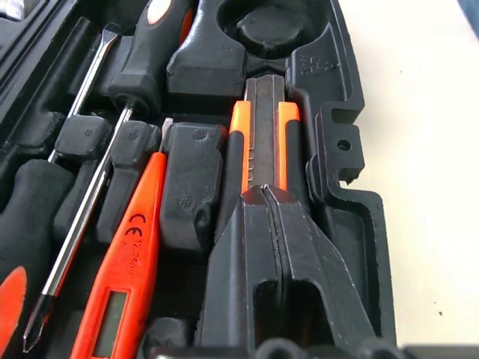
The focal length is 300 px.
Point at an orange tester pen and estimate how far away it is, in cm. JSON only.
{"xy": [132, 247], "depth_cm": 8.6}
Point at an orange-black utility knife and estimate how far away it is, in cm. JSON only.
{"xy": [261, 127], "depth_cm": 11.2}
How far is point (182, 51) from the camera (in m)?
0.129
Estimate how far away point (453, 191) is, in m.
0.125
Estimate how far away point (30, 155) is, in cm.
10.9
